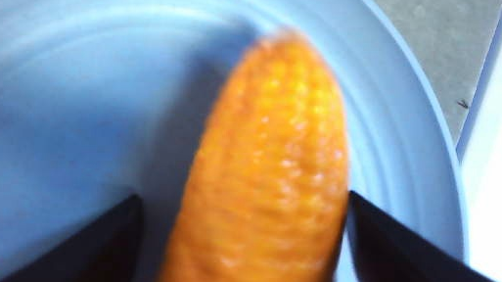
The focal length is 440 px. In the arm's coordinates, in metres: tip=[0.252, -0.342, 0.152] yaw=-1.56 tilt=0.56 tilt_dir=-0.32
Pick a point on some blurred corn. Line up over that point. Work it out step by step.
Blurred corn: at (262, 187)
Spot straight below the gripper: (248, 205)
Offset right in the image ≈ 0.000 m
Offset up in the image ≈ 0.005 m
Image right, in the arm's axes = (cos(yaw), sin(yaw)) = (cos(-1.56), sin(-1.56)) = (0.011, -1.000)
Image up, in the arm's axes = (-sin(yaw), cos(yaw)) = (1.000, 0.011)
Move = offset right × image right + offset up × image up = 0.000 × (0.011, -1.000) + 0.005 × (1.000, 0.011) = (0.005, 0.000) m
New position = tip + move = (0.252, -0.342) + (0.005, 0.000) = (0.257, -0.342) m
Distance to move = √(0.005² + 0.000²) = 0.005 m
Lined up before moving (within 0.02 m)? 0.005 < 0.02, so yes
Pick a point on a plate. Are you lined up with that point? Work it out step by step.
Plate: at (43, 59)
Spot straight below the gripper: (248, 205)
Offset right in the image ≈ -0.057 m
Offset up in the image ≈ 0.041 m
Image right, in the arm's axes = (cos(yaw), sin(yaw)) = (cos(-1.56), sin(-1.56)) = (0.011, -1.000)
Image up, in the arm's axes = (-sin(yaw), cos(yaw)) = (1.000, 0.011)
Move = offset right × image right + offset up × image up = -0.057 × (0.011, -1.000) + 0.041 × (1.000, 0.011) = (0.040, 0.057) m
New position = tip + move = (0.252, -0.342) + (0.040, 0.057) = (0.292, -0.285) m
Distance to move = √(0.040² + 0.057²) = 0.070 m
Lined up (within 0.02 m)? 0.070 ≥ 0.02, so no
